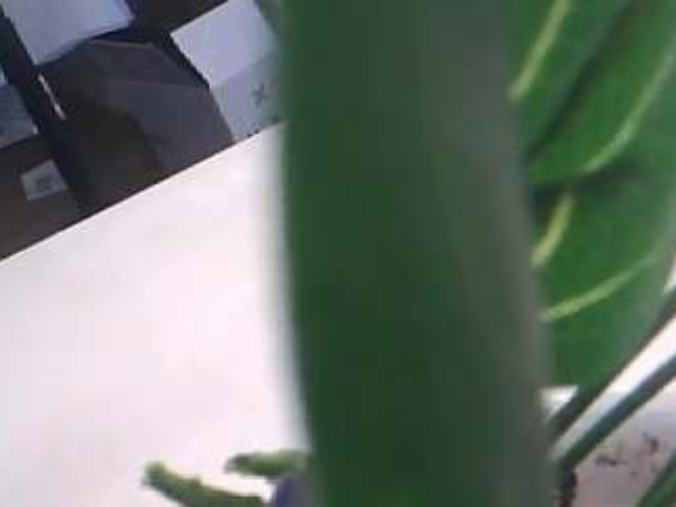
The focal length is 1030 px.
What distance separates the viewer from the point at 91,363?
50.4 centimetres

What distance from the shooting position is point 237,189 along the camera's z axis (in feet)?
2.138

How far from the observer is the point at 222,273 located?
1.792 ft

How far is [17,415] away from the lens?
481mm

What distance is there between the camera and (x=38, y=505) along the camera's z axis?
16.08 inches

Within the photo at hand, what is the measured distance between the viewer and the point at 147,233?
63.8 cm

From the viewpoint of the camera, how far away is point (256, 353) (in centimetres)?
45.8

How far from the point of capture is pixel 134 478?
1.319 ft

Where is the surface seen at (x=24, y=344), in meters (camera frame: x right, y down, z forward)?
(-0.166, 0.048, 0.551)

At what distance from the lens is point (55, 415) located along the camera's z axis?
46.9 cm
